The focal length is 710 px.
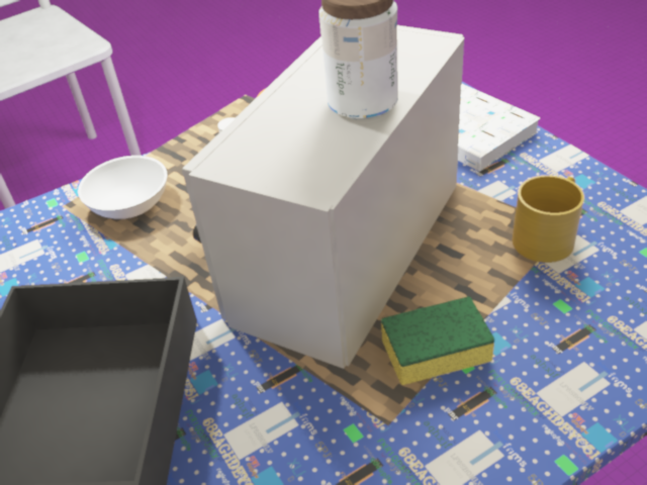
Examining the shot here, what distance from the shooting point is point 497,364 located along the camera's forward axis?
2.728 ft

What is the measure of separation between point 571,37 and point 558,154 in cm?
174.5

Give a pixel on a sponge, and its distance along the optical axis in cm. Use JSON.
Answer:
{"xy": [437, 340], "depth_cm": 81.4}

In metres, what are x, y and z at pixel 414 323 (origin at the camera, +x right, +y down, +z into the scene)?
(0.107, 0.096, 0.835)

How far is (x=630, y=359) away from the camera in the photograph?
821mm

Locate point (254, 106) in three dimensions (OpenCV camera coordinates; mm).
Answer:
(-82, -161, 840)

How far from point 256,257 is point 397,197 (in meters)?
0.189

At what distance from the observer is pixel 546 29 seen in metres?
2.719

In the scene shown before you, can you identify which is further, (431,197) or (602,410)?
(431,197)

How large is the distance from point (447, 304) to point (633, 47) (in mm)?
2110

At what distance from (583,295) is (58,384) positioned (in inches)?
25.97

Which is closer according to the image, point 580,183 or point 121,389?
point 121,389

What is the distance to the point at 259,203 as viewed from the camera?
72.4cm

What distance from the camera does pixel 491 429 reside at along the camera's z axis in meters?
0.768

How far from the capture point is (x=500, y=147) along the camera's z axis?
111.9 centimetres

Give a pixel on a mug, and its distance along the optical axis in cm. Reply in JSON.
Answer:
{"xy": [546, 228], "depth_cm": 90.9}

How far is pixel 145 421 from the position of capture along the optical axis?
80.9 cm

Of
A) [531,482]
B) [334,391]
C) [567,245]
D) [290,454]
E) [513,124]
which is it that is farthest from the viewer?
[513,124]

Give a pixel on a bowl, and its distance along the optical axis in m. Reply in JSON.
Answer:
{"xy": [123, 187], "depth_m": 1.142}

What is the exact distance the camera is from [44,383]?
0.863m
